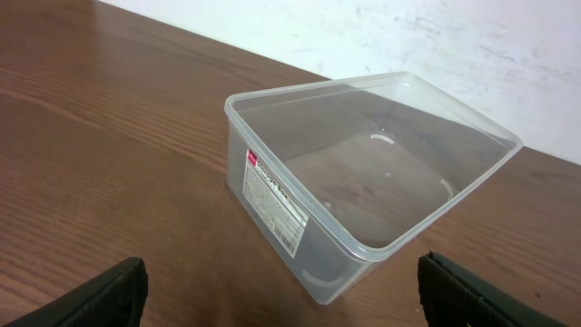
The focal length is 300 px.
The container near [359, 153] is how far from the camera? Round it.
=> Its depth is about 0.43 meters.
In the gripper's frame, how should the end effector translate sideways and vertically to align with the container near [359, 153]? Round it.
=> It's 0.10 meters to the right and 0.10 meters down.
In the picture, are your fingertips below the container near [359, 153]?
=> Yes.
